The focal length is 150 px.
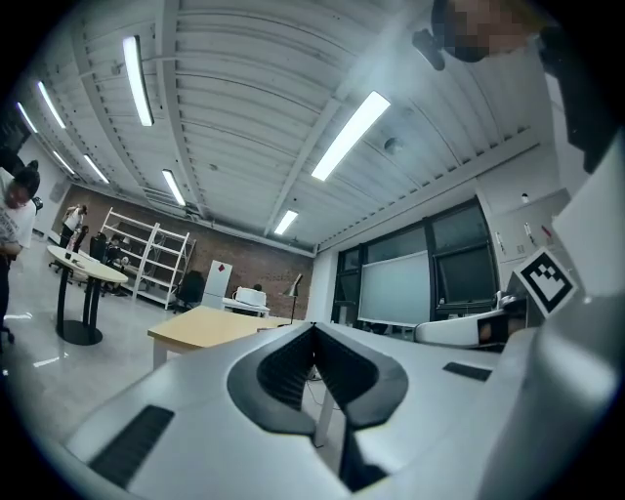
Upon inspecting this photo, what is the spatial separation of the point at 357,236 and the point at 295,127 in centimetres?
260.0

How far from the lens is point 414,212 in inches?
85.98

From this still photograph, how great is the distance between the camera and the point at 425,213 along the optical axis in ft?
6.979

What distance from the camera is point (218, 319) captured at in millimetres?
952

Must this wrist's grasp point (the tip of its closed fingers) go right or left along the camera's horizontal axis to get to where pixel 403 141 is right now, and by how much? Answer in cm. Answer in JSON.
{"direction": "right", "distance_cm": 110.6}

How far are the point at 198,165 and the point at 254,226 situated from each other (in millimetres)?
2371

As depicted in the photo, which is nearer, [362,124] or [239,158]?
[362,124]

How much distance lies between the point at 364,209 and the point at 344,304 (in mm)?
2363

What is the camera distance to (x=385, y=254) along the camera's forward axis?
118.22 inches

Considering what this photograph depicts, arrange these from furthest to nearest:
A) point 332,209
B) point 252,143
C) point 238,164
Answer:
1. point 332,209
2. point 238,164
3. point 252,143

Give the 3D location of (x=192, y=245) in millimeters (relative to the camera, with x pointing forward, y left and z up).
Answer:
(3621, 3428, 145)

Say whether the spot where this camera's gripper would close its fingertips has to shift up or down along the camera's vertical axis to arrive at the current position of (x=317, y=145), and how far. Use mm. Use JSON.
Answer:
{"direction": "up", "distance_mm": 1433}

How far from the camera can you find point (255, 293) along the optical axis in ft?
7.970

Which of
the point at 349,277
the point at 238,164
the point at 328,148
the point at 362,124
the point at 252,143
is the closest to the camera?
the point at 362,124

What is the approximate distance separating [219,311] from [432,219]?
3.317 metres

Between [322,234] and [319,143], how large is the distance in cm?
273.8

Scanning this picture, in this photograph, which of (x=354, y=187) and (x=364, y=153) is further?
(x=354, y=187)

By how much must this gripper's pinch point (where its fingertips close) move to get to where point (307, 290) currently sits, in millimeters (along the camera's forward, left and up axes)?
(4759, 138, -1297)

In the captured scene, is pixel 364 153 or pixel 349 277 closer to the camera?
pixel 364 153

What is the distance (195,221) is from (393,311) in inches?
213.29

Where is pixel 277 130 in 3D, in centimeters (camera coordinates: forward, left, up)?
(153.5, 41.7, 151.9)

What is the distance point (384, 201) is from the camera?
8.141 feet

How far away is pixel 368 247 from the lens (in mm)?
3534

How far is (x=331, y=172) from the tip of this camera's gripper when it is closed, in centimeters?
189.9

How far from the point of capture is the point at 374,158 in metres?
1.715

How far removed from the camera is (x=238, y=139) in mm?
1667

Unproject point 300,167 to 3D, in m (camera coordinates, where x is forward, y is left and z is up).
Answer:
(1.899, 0.149, 1.164)
